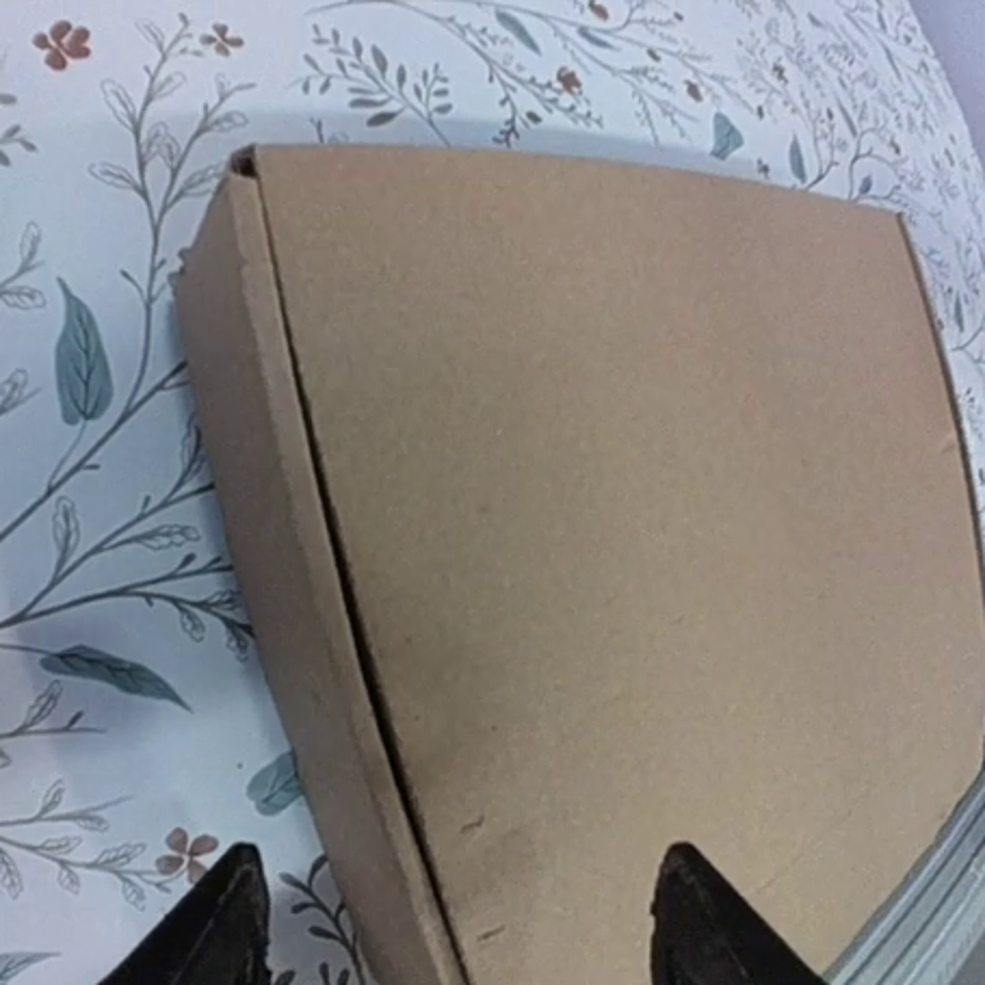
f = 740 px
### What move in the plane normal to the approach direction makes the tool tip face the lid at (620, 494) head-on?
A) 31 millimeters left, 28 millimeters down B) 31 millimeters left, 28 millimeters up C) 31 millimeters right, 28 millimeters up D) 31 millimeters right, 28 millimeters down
C

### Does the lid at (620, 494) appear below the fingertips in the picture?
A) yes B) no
B

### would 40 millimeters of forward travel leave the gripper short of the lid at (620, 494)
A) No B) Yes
B

